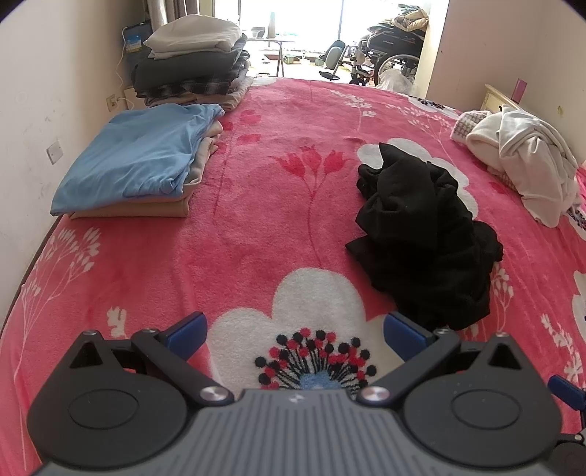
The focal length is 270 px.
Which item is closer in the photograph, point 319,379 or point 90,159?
point 319,379

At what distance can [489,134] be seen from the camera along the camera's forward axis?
0.492 meters

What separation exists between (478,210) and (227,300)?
42.6cm

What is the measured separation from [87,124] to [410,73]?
2.140 meters

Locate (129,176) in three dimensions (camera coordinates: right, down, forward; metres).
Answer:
(-0.205, -0.093, 0.286)

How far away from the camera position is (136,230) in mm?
318

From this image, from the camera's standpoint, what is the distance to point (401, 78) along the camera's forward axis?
1603mm

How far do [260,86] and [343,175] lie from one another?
18.65 inches

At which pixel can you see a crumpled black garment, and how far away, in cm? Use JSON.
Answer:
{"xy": [425, 234], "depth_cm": 26.1}

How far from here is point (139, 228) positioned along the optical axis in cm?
32.0

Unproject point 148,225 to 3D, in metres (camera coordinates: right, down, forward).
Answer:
(-0.193, -0.034, 0.325)

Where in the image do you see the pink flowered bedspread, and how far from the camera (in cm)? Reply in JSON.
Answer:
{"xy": [256, 205], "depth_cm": 36.0}

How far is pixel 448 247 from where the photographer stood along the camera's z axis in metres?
0.263

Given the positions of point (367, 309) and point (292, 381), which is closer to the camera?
point (292, 381)

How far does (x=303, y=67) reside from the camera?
2358mm

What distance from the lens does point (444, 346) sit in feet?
0.260

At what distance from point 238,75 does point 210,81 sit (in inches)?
2.81

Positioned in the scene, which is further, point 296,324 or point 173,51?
point 173,51

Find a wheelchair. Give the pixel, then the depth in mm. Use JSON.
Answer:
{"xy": [388, 51], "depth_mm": 1607}

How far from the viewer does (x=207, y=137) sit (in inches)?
15.44
